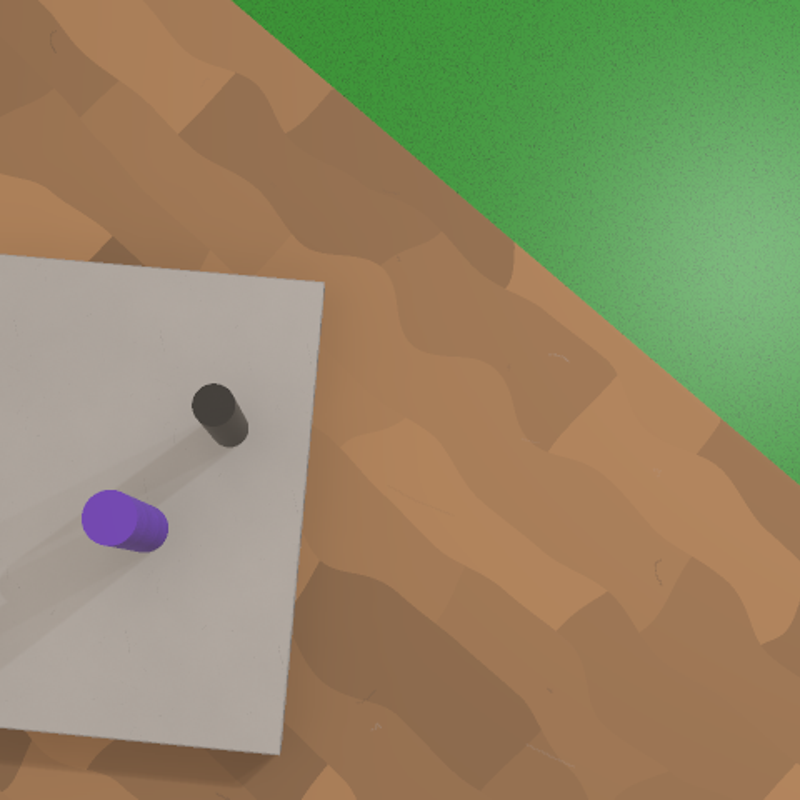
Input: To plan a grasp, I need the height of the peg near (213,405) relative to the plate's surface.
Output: 5.4 cm
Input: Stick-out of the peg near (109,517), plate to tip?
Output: 6.5 cm
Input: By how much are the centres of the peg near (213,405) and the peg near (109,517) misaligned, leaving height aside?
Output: 4.4 cm
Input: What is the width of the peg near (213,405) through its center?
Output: 1.3 cm
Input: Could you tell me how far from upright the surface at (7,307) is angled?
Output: 90 degrees
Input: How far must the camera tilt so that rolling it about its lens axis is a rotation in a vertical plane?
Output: 81 degrees
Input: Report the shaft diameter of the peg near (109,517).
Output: 1.6 cm
